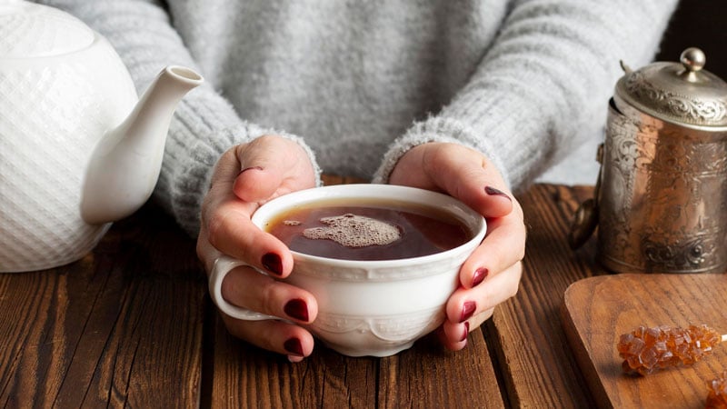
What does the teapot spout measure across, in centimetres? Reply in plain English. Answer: About 3.3 centimeters across.
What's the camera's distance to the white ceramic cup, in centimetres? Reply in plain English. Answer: 52.2 centimeters or so.
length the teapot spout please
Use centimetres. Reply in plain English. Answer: About 9.4 centimeters, I think.
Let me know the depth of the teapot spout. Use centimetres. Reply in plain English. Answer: The teapot spout sits about 62.1 centimeters away.
